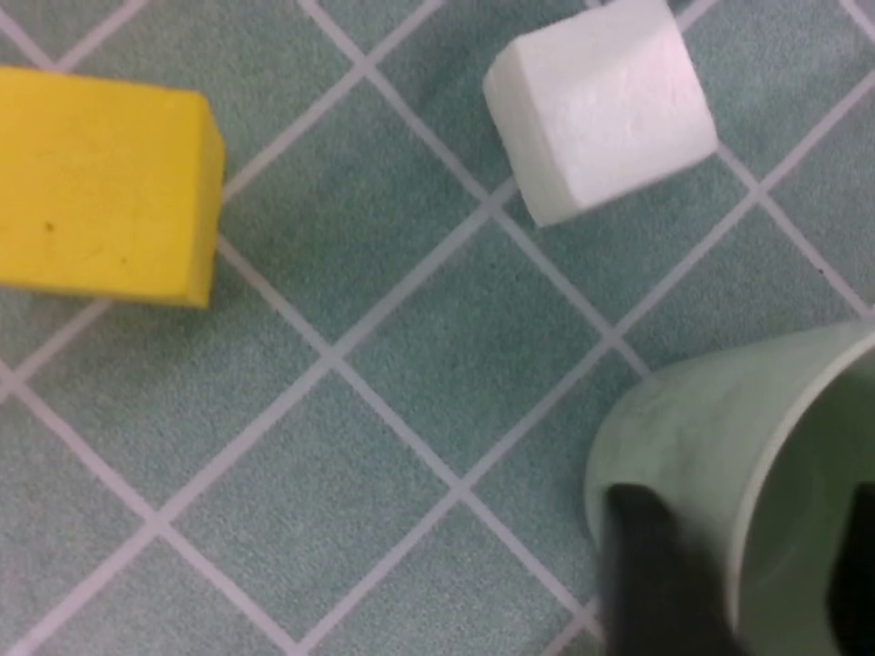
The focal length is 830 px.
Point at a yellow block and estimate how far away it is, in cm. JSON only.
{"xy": [111, 164], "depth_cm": 14.9}
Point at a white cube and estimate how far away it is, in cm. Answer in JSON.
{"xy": [596, 103], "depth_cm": 16.6}
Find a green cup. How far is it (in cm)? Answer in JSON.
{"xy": [773, 492], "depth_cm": 18.2}
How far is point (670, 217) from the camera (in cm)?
20.2
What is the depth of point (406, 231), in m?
0.193
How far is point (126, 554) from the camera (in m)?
0.178
